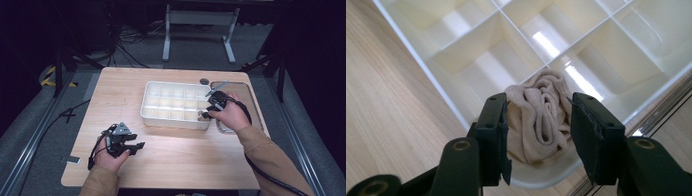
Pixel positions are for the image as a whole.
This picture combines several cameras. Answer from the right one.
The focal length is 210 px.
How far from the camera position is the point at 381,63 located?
0.206 metres

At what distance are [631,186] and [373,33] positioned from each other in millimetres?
253

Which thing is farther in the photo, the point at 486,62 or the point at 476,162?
the point at 486,62

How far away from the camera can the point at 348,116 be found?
197 millimetres

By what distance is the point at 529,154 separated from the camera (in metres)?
0.126

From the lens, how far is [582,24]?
196 mm

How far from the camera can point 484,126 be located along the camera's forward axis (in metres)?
0.073

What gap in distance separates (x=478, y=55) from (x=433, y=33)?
54 mm

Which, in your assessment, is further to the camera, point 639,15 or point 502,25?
point 639,15

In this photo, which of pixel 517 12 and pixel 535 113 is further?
pixel 517 12

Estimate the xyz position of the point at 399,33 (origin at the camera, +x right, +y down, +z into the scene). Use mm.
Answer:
(-73, -40, 127)

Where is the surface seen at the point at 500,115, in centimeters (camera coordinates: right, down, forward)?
(-0.7, 0.7, 8.2)

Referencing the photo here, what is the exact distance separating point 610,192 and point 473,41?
0.573 feet

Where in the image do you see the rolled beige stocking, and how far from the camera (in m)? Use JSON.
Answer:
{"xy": [539, 119], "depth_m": 0.129}

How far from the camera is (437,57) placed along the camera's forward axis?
160mm

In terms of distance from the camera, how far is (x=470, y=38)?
16.8 cm

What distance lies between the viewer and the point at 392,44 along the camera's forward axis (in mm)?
209
